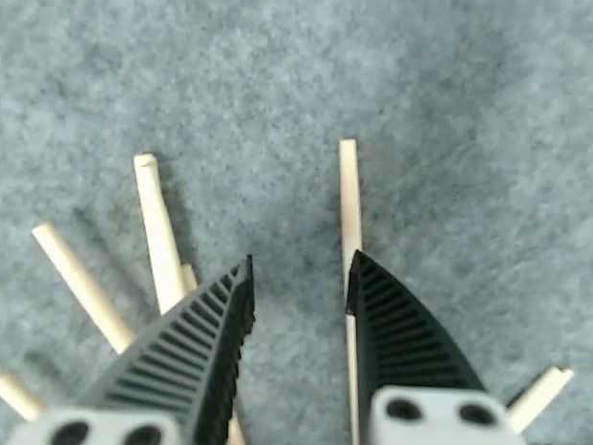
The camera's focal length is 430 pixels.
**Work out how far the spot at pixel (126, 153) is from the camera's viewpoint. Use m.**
From the lens, the spot at pixel (126, 153) is about 0.118 metres away.

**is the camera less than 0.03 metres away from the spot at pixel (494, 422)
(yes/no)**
No.

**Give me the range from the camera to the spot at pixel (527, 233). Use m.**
Measured from the camera, the spot at pixel (527, 233) is 0.151 metres away.

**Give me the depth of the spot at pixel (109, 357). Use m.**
Relative to the camera, the spot at pixel (109, 357) sits at a depth of 0.134 metres.

